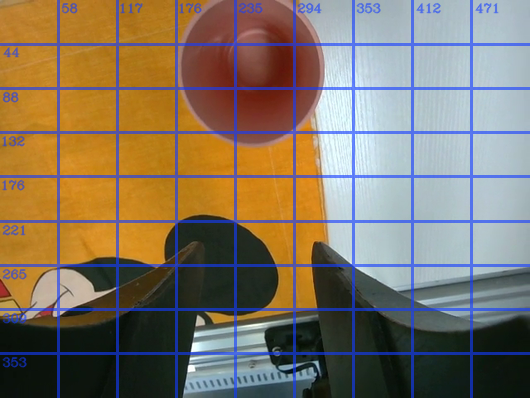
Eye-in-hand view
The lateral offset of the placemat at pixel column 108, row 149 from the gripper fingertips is 0.16 m left.
